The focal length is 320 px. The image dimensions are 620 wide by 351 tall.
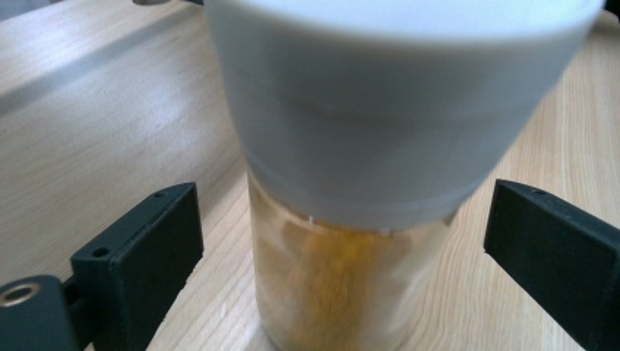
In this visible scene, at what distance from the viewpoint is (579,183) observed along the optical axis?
173 mm

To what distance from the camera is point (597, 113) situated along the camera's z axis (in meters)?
0.217

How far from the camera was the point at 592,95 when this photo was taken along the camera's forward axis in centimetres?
23.2

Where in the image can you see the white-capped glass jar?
[366,182]

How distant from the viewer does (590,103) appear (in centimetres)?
22.5
